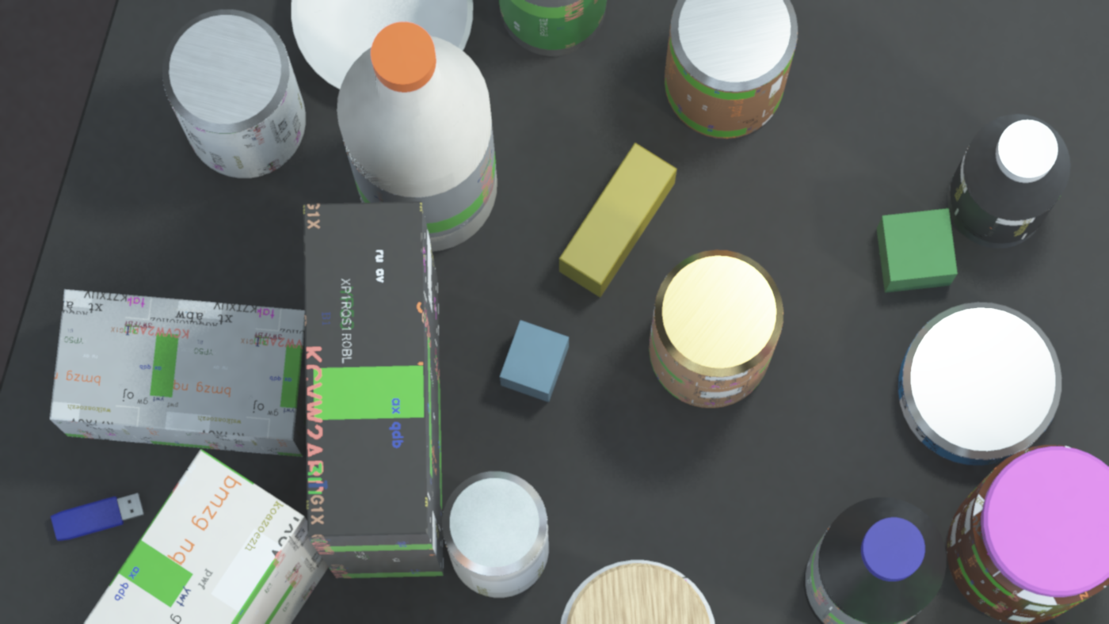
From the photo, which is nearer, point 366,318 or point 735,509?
point 366,318

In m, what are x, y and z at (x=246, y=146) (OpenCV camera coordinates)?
(-0.162, -0.087, 1.853)

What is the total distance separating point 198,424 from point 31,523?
127mm

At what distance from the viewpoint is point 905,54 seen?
6.381 ft

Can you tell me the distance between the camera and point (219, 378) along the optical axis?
1846 millimetres

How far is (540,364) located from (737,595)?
0.537ft

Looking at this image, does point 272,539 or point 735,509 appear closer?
point 272,539

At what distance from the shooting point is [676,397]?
1.908 m

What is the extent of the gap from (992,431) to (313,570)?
0.368 metres

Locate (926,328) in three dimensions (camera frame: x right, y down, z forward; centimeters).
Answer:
(19.9, 0.9, 188.6)

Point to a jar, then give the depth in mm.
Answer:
(1033, 535), 1749 mm

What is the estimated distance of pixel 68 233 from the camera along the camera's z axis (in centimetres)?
193.0

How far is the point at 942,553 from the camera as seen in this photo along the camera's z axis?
1763mm

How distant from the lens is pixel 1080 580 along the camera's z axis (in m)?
1.745

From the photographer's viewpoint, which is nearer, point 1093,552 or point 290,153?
point 1093,552

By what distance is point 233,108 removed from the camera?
181.6cm

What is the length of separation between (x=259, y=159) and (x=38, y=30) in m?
0.798

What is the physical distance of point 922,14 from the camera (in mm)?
1949
